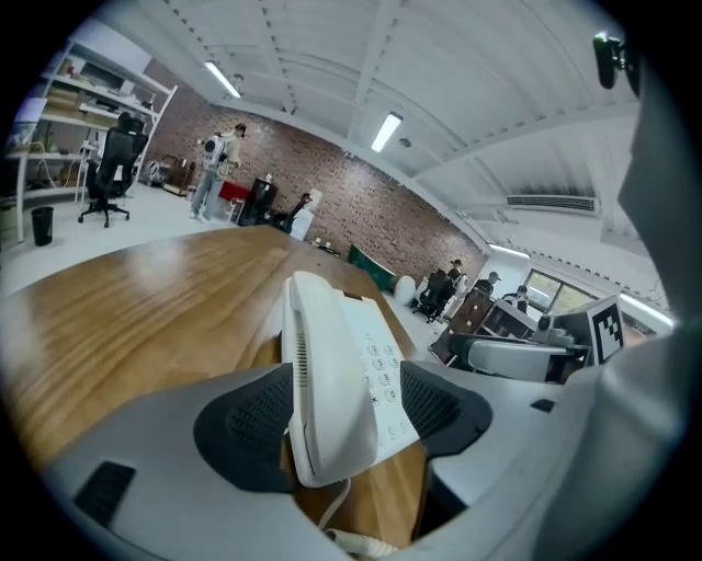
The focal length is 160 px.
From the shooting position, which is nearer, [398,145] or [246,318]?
[246,318]

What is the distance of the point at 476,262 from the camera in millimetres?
4130

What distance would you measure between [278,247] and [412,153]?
130.39 inches

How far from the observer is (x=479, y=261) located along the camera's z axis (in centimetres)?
413.2

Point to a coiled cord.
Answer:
[354,540]

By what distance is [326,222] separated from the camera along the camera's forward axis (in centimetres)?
340.7

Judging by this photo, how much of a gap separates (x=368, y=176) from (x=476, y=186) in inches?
84.79

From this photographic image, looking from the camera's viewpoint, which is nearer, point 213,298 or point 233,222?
point 213,298

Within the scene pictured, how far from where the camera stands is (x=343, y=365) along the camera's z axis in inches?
4.51

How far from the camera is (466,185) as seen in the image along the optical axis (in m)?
2.500

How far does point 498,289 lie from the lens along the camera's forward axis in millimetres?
3494

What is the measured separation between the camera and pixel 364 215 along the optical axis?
3443mm

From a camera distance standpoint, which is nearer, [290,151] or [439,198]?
[290,151]

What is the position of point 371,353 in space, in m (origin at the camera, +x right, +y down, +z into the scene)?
(0.025, 0.090, 0.185)

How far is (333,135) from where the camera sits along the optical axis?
9.241 ft

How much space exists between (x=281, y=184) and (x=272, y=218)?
1305 mm

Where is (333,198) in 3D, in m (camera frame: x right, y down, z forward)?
(-0.340, -1.660, 3.266)

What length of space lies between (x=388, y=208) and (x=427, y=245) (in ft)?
4.378
